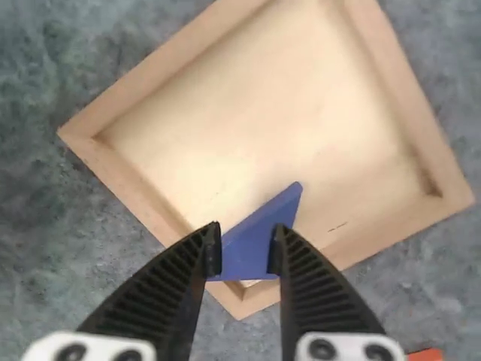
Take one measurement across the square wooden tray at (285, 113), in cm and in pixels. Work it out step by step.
Physical size: about 12.8 cm
Opposite edges: (130, 210), (411, 69)
Size in pixels = sqrt((411 - 130)^2 + (210 - 69)^2) = 314 px
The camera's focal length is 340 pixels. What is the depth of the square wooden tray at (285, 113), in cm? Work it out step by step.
Depth = focal length * physical size / size in pixels = 340 * 12.8 / 314 = 13.9 cm
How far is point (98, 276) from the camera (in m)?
0.17
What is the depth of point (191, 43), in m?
0.12
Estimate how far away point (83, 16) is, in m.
0.12
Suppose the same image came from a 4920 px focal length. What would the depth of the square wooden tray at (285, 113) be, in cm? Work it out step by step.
Depth = focal length * physical size / size in pixels = 4920 * 12.8 / 314 = 200.6 cm
